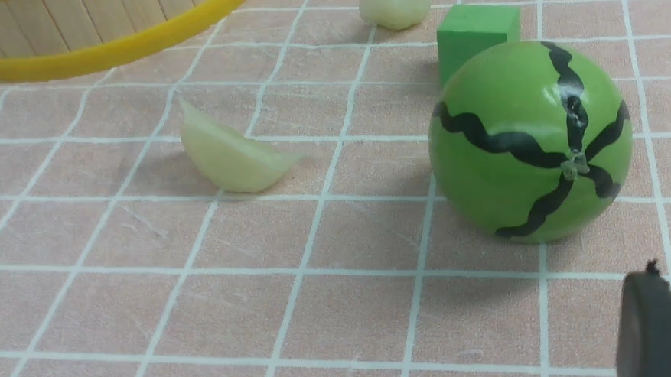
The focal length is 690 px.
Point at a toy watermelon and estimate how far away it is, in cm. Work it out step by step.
Pixel: (530, 122)
Edges: (442, 97), (622, 183)
Size in the image = √((622 − 442)² + (183 − 97)²) = 199 px
Physical size ≈ 7.0 cm
Depth = focal length × physical size / size in the image = 690 × 7.0 / 199 = 24.3 cm
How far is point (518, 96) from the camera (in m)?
0.232
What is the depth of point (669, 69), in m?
0.347
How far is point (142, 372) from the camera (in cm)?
25.9
